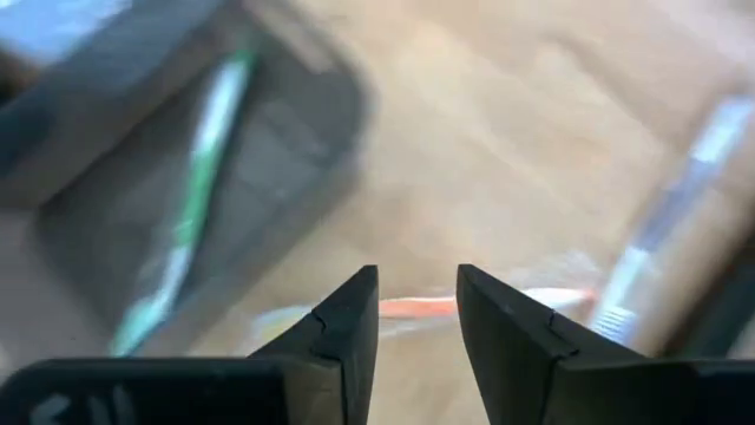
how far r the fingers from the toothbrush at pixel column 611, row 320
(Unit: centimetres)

About 15.2 centimetres

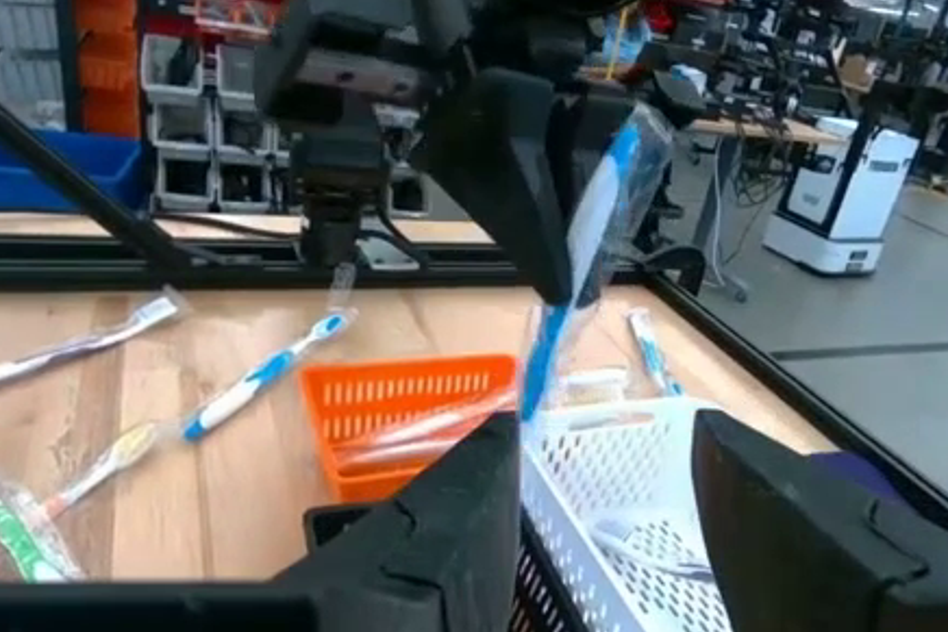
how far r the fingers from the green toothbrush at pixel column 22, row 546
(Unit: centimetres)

About 35.6 centimetres

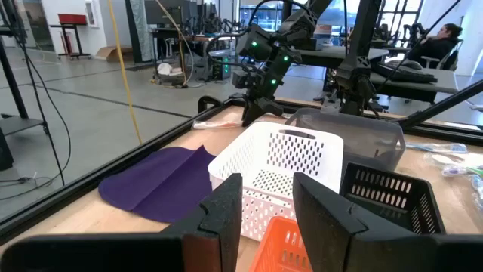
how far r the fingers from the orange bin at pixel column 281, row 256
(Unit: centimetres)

About 18.4 centimetres

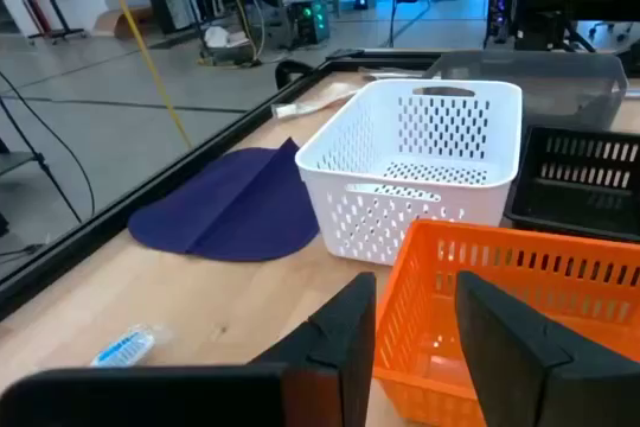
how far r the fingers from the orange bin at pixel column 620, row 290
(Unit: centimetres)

About 17.5 centimetres

